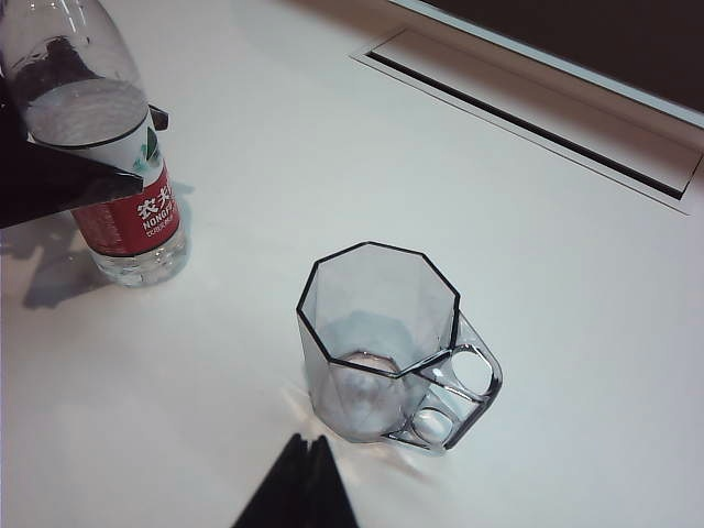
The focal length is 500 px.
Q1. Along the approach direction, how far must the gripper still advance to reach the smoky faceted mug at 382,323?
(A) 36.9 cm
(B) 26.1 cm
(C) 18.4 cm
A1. C

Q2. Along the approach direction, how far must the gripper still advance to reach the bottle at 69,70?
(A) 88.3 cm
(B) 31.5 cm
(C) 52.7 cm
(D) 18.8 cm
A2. D

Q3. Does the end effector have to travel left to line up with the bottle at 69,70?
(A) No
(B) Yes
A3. B

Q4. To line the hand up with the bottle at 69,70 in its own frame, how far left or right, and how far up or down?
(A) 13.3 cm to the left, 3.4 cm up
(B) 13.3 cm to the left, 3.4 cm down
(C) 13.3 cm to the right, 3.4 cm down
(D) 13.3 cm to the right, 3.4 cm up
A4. A

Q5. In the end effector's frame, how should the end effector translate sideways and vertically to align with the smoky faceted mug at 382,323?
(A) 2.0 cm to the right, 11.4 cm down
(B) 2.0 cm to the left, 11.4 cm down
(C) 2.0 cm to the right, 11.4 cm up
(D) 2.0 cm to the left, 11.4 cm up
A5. A

